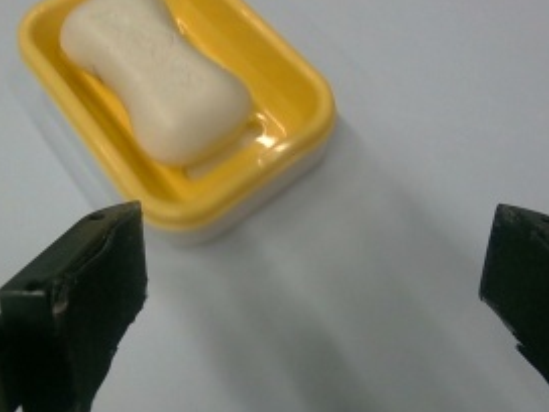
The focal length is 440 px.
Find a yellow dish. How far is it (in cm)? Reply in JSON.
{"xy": [196, 198], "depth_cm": 15.9}
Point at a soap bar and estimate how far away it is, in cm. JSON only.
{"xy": [182, 95], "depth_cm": 17.0}
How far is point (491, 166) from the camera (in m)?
0.21
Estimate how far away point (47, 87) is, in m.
0.18
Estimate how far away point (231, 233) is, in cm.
19.4
